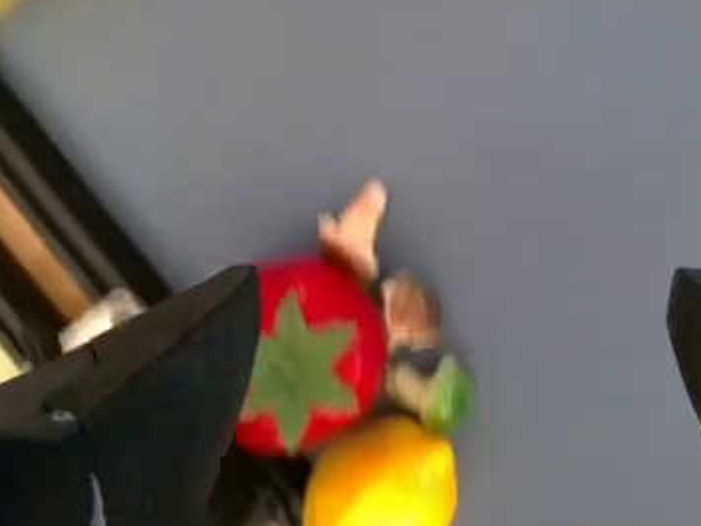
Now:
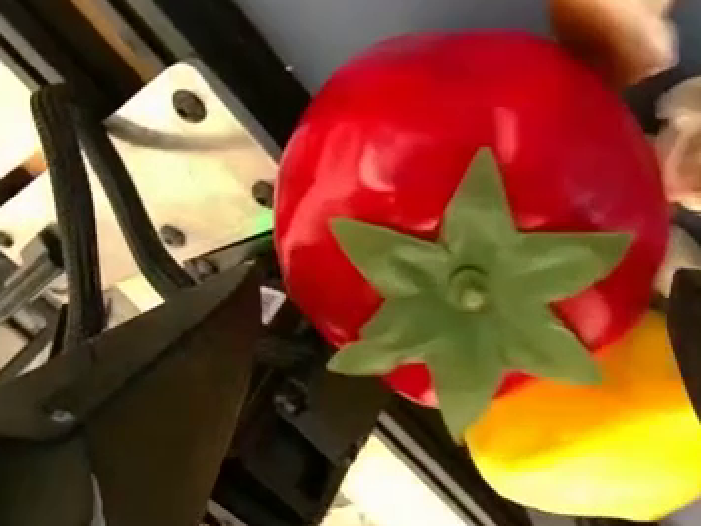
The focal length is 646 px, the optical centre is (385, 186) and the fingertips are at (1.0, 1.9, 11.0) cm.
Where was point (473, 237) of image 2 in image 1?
[290, 333]
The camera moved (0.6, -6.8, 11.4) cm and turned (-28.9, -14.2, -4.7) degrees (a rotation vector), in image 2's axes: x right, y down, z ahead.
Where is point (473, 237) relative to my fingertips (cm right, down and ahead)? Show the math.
Match in image 1: (290, 333)
Lens distortion: small
Corrected for the turn = (290, 333) rotated by (28.9, 14.2, 4.7) degrees = (456, -3)
Disparity in y = -3 - 237 = -240 px
Pixels from centre = -3 - 186 = -189 px
Depth = (focal length * move down - pixels from centre * move ahead) / disparity = (646 * (-6.8) - (-189) * 11.4) / (-240) = (-4392.8 - (-2154.6)) / (-240) = -2238.2 / (-240) = 9.3 cm
Right of the camera = (x - centre x) * depth / focal length = (473 - 385) * 9.3 / 646 = 1.3 cm
Down from the camera = (y - centre y) * depth / focal length = (237 - 186) * 9.3 / 646 = 0.7 cm
From the fingertips = (right, down, depth) - fingertips = (1.3, 0.7, 9.3) - (1.0, 1.9, 11.0) = (0.3, -1.2, -1.7) cm
Between the fingers? maybe
